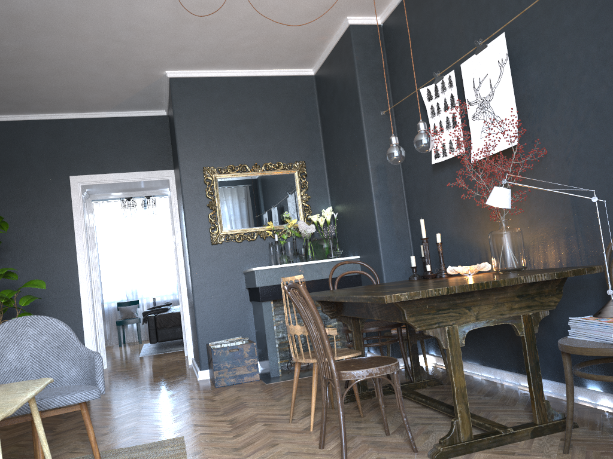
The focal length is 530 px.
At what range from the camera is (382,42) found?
4642 mm

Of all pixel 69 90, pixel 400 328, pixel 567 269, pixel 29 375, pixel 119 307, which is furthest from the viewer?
pixel 119 307

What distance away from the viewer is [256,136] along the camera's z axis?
212 inches

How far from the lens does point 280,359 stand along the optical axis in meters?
5.18

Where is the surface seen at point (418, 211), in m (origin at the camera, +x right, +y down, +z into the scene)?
(0.92, -0.22, 4.36)

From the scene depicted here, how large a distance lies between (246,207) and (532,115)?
2.99m

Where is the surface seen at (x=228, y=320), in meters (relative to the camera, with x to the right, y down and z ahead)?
(-0.76, 0.79, 5.13)

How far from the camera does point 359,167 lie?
469cm

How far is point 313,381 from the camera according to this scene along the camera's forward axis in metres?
2.94

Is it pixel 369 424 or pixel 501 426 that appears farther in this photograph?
pixel 369 424

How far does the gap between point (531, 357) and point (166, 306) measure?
22.8ft

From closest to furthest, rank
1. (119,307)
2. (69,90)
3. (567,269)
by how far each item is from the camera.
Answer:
1. (567,269)
2. (69,90)
3. (119,307)

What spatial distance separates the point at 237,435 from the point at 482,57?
2.64 metres

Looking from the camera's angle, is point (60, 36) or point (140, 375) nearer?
point (60, 36)

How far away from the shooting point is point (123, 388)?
5014mm

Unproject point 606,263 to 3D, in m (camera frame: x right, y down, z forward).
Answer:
(1.22, 0.10, 2.17)

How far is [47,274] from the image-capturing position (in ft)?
19.0

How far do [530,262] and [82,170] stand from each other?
4.89 metres

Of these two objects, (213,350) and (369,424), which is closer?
(369,424)

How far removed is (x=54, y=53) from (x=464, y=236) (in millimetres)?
3727

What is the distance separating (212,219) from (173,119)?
105cm

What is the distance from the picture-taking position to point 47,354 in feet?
9.56

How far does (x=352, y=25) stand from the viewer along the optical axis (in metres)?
4.58
